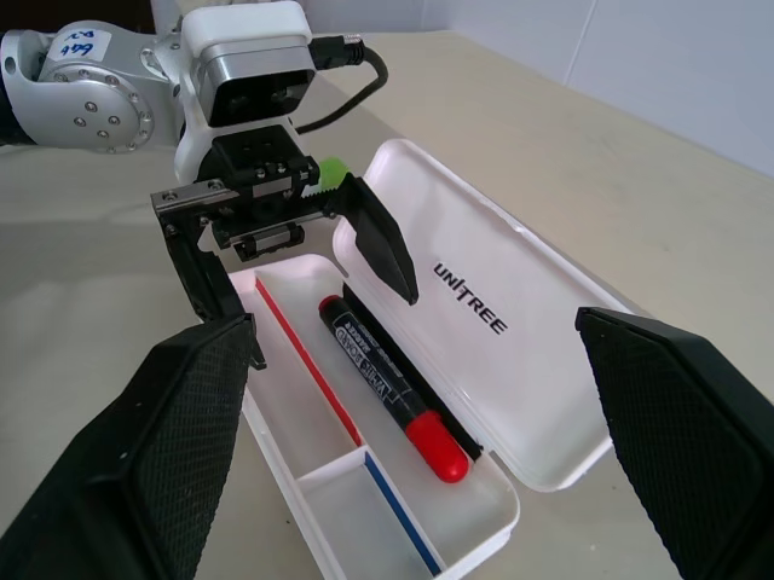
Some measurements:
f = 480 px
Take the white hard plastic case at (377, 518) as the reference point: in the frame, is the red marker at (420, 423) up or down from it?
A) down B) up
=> B
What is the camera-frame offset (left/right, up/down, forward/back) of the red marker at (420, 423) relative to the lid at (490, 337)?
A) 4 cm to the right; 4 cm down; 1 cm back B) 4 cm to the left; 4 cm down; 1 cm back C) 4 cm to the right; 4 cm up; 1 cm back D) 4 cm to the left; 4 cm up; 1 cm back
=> B
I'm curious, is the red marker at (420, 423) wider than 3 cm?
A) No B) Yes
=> A
